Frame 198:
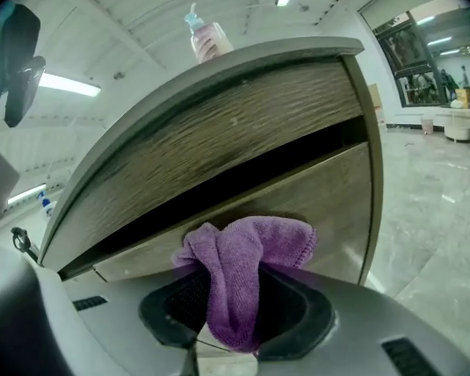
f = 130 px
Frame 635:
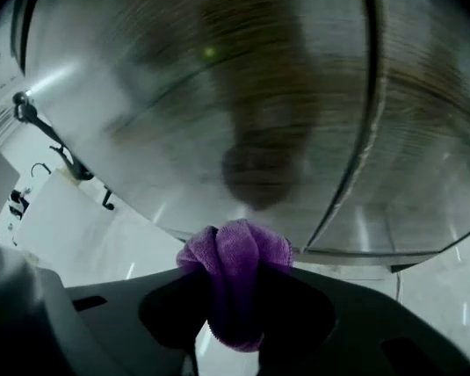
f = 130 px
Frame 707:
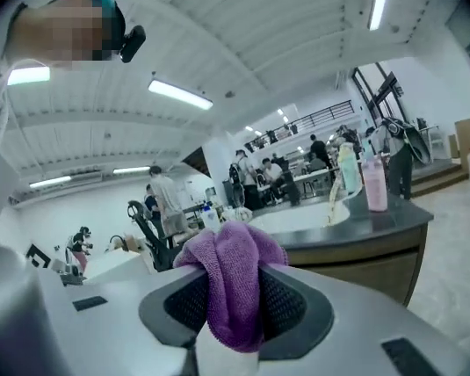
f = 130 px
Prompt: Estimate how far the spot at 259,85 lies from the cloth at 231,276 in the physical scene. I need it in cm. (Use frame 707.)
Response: 309.8 cm

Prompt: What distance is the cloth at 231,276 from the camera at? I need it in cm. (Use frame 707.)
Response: 8.1 cm

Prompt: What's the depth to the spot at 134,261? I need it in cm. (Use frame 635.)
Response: 52.5 cm

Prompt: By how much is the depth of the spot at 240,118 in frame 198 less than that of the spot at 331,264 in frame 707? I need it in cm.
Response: 15.6 cm

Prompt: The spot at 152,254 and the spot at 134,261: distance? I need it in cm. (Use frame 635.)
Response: 13.5 cm

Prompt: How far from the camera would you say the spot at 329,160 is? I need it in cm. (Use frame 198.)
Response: 9.6 cm

